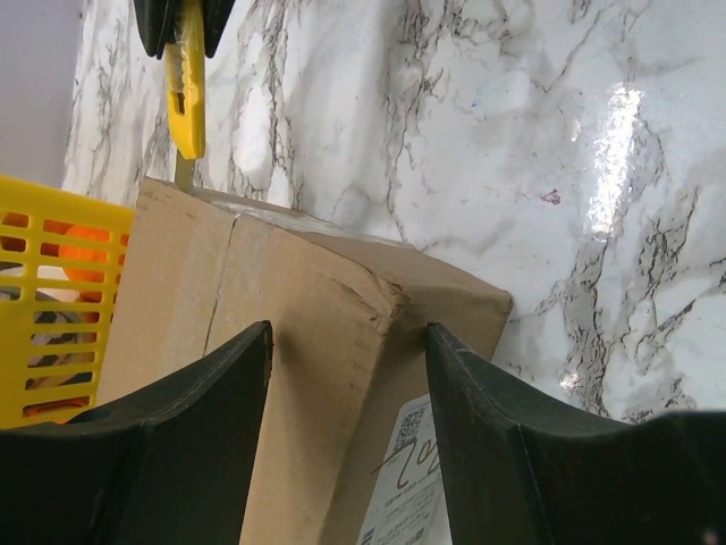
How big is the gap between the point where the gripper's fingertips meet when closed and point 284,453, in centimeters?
4.6

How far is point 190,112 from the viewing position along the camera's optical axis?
0.18m

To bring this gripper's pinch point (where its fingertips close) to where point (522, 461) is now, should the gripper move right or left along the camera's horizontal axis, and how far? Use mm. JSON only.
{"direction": "right", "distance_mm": 27}

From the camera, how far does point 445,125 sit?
236mm

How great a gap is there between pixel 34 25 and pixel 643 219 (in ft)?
2.16

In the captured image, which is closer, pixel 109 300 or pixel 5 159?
pixel 109 300

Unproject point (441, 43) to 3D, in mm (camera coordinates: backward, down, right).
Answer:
(-239, -127, 41)

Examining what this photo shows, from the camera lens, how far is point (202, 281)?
183 mm

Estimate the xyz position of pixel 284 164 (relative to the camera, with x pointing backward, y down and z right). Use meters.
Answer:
(-0.310, -0.079, -0.057)

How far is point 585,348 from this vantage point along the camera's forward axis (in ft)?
0.63

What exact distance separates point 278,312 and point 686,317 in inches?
6.13

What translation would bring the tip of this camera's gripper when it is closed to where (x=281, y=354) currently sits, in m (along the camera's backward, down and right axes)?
(-0.004, 0.008, -0.023)

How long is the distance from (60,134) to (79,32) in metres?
0.13

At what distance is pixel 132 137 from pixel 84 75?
6.43 inches

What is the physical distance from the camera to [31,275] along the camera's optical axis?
0.902 ft

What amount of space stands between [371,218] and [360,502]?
0.513 feet

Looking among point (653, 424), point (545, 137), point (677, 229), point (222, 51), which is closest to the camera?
point (653, 424)

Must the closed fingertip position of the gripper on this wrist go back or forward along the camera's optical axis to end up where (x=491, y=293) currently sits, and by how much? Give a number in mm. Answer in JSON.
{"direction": "forward", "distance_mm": 44}

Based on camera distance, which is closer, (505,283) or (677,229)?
(677,229)

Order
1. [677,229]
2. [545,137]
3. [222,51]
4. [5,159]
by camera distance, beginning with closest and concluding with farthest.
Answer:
1. [677,229]
2. [545,137]
3. [222,51]
4. [5,159]

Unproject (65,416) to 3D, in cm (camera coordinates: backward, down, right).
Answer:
(-30.8, 9.7, -21.1)

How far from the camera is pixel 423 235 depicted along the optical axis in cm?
24.1

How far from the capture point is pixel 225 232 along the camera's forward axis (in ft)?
0.57

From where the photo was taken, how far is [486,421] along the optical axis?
0.07m

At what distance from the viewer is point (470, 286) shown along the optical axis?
181 mm

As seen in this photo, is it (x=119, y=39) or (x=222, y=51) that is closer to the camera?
(x=222, y=51)
